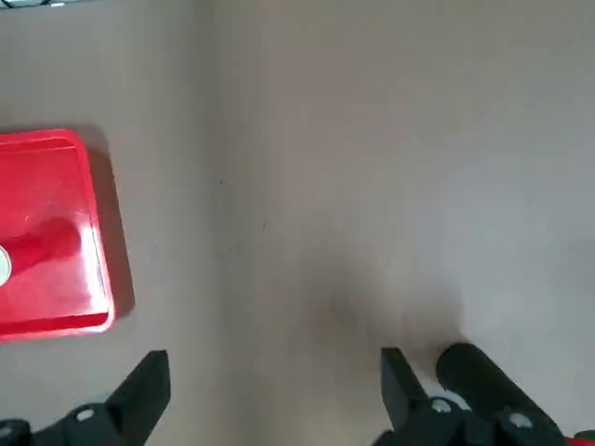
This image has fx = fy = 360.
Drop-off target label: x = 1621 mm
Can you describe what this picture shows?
A plain greyish surface is seen from above, with a shiny red tray partly in view on the left and black gripper parts along the bottom edge.
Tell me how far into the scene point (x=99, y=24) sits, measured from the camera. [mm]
554 millimeters
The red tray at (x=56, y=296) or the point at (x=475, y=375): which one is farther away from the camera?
the red tray
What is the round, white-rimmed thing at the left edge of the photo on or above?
It is on or above the red tray.
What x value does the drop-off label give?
1621 mm
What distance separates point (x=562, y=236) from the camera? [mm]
596 millimeters
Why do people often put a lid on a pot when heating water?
A lid keeps heat in, so the water boils sooner.
